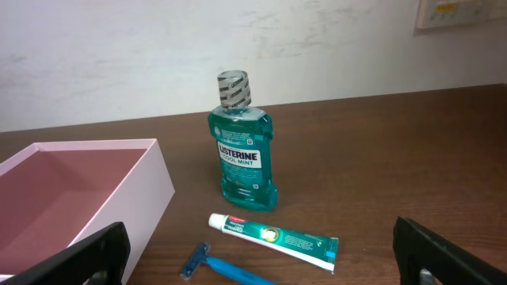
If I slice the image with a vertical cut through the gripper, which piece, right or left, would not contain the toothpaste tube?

left

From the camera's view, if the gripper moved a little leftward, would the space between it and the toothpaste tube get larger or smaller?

larger

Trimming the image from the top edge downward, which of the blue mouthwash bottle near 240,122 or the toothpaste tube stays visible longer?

the toothpaste tube

